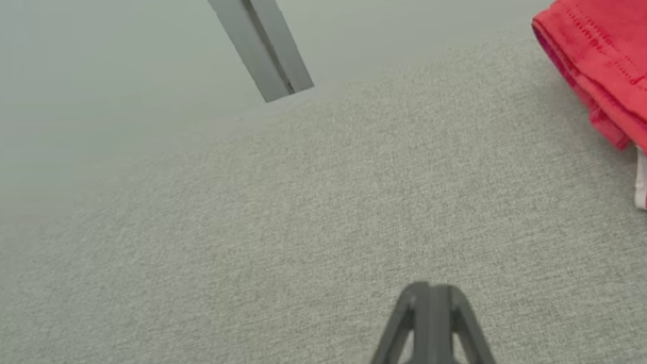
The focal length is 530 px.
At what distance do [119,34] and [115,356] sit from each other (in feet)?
2.00

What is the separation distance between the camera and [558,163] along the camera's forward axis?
0.773 ft

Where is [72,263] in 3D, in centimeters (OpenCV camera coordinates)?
(-15.6, 5.2, 35.3)

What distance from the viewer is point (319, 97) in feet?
1.39

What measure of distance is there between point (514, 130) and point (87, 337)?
245 millimetres

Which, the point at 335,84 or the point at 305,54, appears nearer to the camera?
the point at 335,84

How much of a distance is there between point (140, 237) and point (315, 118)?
0.457 ft

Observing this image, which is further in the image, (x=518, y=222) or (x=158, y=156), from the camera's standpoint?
(x=158, y=156)

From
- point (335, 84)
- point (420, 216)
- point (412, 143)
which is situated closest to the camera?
point (420, 216)

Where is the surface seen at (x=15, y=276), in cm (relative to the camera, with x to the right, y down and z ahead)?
(-20.3, 6.4, 37.5)

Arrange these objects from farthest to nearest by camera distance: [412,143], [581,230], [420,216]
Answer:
[412,143] → [420,216] → [581,230]

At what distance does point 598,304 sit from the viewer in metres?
0.17

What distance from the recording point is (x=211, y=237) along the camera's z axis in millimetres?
306

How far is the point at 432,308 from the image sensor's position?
0.298 feet

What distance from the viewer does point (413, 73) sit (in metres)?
0.39

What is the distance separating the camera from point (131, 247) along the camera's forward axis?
1.101 feet

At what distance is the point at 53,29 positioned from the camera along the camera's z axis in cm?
78.1

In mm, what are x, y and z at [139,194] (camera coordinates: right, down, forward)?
(-128, 10, 397)

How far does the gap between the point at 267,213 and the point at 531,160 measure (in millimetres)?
145

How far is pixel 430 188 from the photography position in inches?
10.22

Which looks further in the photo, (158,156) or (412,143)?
(158,156)

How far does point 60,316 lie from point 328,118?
20.3 cm

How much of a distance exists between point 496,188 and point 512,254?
0.04 m
